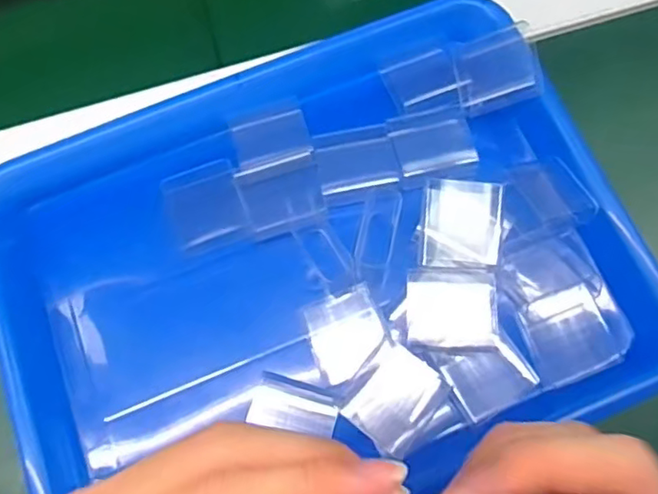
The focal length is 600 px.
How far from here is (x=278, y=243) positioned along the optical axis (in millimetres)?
344

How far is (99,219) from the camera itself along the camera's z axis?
0.34 metres

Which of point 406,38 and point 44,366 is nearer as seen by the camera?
point 44,366

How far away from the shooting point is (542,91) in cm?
33.7

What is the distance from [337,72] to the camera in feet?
1.19

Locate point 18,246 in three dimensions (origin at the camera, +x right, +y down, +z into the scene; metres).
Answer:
(-0.170, -0.001, 0.331)

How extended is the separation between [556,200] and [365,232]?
11.0cm

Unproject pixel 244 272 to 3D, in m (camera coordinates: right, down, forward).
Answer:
(-0.048, 0.014, 0.344)

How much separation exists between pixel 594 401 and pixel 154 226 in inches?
9.96

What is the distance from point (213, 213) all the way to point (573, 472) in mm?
237

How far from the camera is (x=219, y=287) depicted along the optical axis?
0.34 metres

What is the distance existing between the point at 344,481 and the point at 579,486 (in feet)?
0.22

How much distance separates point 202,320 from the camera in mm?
342

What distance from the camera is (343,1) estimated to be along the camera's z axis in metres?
0.42

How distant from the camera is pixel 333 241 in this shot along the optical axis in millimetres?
341

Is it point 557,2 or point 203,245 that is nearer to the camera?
point 203,245

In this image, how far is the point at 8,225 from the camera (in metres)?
0.33

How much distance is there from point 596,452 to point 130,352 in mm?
246

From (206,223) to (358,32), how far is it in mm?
145

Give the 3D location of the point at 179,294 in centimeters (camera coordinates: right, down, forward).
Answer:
(-8.4, 2.6, 34.0)
